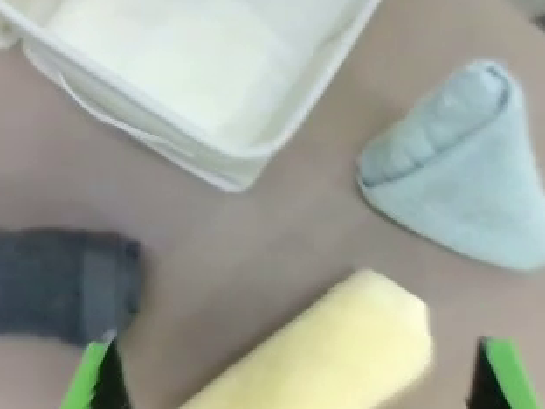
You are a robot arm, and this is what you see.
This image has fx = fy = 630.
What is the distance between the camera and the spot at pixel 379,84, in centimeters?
Along the camera's viewing axis, the spot at pixel 379,84 is 51.8 cm out.

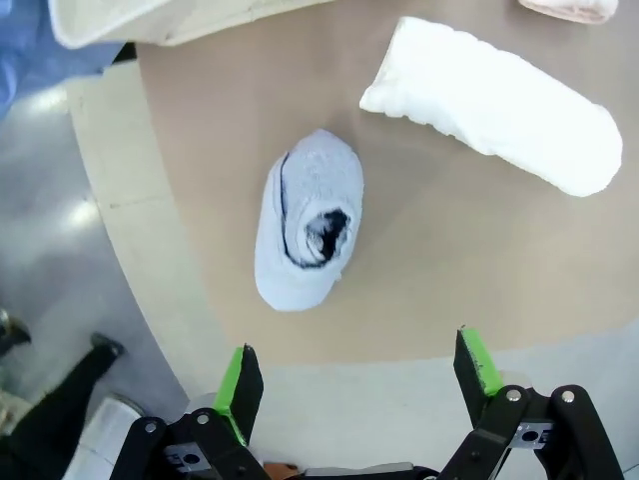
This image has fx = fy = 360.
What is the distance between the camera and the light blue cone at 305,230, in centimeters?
Along the camera's viewing axis, the light blue cone at 305,230 is 16.2 cm out.

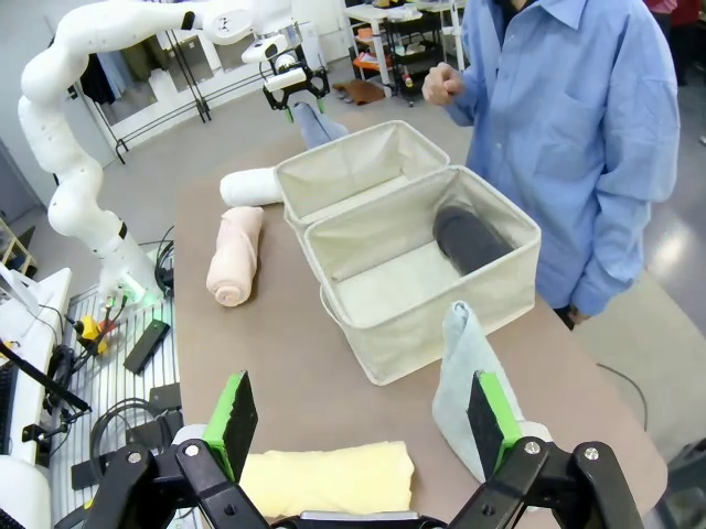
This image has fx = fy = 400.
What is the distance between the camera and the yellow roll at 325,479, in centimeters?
Along the camera's viewing axis, the yellow roll at 325,479 is 40.7 cm out.

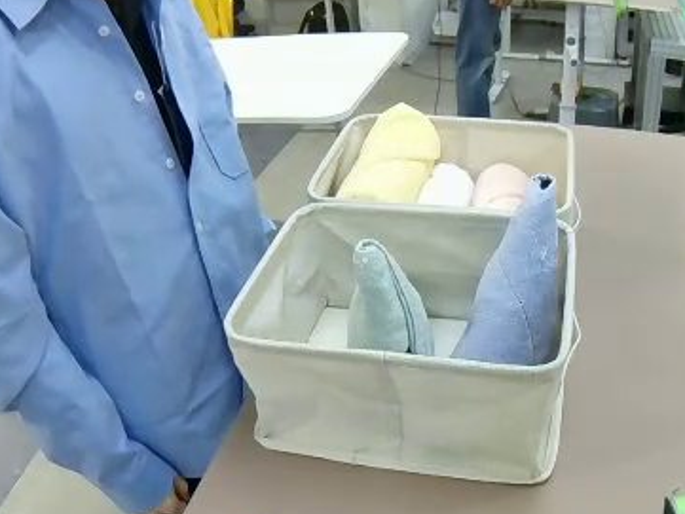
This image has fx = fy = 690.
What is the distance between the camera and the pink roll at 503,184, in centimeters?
Along the camera's viewing axis, the pink roll at 503,184 is 81.7 cm out.

